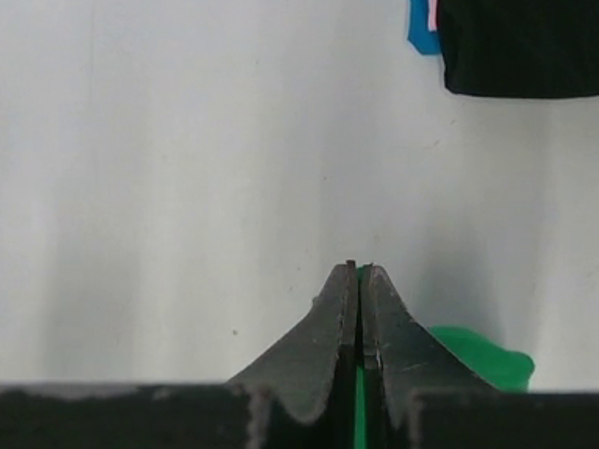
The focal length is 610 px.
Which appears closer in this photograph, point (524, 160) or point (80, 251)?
point (524, 160)

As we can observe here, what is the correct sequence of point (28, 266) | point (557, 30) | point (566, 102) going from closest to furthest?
1. point (557, 30)
2. point (566, 102)
3. point (28, 266)

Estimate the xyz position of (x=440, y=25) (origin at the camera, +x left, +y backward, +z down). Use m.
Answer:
(-0.097, -0.411, -0.138)

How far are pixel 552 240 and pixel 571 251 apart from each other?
0.015 meters

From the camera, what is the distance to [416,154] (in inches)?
18.14

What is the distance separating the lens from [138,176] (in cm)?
53.4

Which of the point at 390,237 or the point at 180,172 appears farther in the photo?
the point at 180,172

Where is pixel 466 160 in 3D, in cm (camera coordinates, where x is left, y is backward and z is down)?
(-12.5, -44.8, -4.8)

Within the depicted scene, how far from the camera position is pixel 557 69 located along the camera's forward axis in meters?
0.371

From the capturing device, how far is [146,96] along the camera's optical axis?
539 millimetres

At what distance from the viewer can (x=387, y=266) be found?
460mm

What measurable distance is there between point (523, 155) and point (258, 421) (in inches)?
17.21

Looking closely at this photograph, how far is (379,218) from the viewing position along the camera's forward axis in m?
0.466

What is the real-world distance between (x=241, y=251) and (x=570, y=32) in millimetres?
291

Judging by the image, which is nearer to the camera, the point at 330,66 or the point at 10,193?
the point at 330,66

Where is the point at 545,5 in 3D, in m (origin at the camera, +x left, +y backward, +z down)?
(-0.151, -0.359, -0.136)

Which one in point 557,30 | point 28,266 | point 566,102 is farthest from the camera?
point 28,266

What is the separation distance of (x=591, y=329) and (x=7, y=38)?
1.854 feet

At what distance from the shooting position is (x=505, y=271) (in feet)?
1.416

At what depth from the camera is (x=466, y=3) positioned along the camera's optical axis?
366 mm

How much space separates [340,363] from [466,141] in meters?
0.390

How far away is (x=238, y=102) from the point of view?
51.2 cm

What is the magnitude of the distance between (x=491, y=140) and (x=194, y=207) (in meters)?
0.245
